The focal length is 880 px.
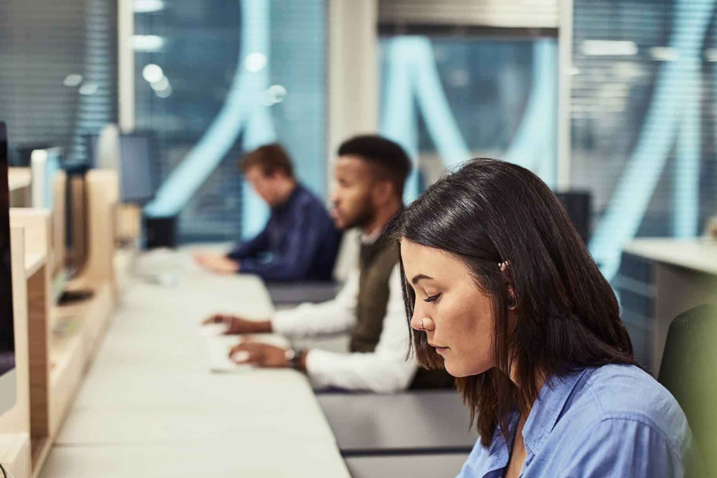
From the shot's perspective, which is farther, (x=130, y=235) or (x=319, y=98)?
(x=319, y=98)

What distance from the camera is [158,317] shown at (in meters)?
3.01

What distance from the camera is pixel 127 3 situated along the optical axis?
5200mm

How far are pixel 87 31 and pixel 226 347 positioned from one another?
138 inches

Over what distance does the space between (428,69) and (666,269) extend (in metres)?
2.08

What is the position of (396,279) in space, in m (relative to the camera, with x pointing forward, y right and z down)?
(2.34, 0.10, 0.11)

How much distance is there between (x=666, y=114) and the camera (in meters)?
5.88

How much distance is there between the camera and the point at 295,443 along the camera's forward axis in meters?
1.69

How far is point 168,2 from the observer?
5.37 metres

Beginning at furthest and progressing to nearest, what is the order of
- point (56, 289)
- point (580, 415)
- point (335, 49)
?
point (335, 49), point (56, 289), point (580, 415)

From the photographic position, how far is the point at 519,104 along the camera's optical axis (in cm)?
580

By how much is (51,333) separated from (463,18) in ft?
13.2

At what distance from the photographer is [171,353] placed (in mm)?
2454

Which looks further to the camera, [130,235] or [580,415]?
[130,235]

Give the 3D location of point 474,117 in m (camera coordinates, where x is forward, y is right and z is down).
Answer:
(5.80, 0.76, -0.80)

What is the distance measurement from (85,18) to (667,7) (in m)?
3.71

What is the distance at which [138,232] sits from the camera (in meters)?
4.94

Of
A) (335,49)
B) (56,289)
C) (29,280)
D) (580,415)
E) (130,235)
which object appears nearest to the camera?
(580,415)

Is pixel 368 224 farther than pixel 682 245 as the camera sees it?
No

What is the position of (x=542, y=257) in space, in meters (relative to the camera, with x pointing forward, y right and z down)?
(0.94, 0.20, 0.02)

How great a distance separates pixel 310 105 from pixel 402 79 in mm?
622

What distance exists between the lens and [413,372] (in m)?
2.37

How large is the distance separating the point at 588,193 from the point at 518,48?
189 centimetres
